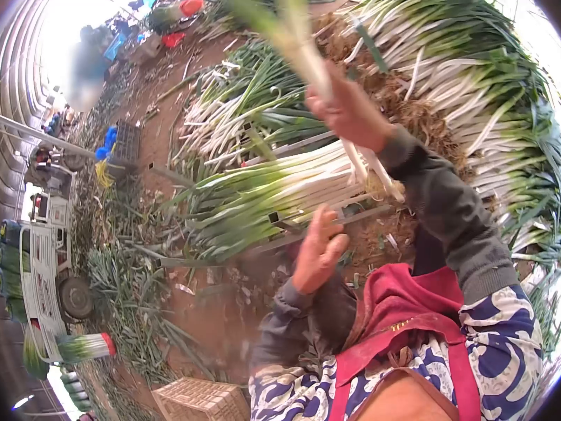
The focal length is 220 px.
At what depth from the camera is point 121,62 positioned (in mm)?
2082

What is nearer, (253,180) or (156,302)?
(253,180)

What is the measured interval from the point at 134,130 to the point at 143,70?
3.505ft

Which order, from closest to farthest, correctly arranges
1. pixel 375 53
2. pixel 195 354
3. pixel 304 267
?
pixel 304 267 → pixel 375 53 → pixel 195 354

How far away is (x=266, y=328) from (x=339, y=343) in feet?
0.616

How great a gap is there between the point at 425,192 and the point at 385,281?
0.398m

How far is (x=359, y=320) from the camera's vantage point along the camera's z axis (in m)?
0.440

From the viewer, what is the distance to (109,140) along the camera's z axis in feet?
3.929

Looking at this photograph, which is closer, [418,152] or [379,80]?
[418,152]

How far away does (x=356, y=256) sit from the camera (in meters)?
0.797

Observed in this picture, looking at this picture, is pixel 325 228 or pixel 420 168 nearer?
pixel 420 168

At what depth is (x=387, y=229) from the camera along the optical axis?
77.1 centimetres

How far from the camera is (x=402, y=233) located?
74.9cm

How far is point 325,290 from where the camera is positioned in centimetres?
41.0

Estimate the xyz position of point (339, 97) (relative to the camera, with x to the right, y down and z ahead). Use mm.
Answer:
(69, -130, 217)

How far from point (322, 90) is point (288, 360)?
423 millimetres

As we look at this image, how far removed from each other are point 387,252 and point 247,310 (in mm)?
665

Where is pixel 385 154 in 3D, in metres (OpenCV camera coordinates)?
(0.126, -0.066, 0.230)

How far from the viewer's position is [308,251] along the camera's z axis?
33.9 cm

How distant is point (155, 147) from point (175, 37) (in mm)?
1550

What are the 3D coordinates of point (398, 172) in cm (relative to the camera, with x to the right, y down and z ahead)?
(14.6, -4.7, 23.4)

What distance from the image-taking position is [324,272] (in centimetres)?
32.0

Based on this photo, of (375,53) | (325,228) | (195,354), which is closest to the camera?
(325,228)
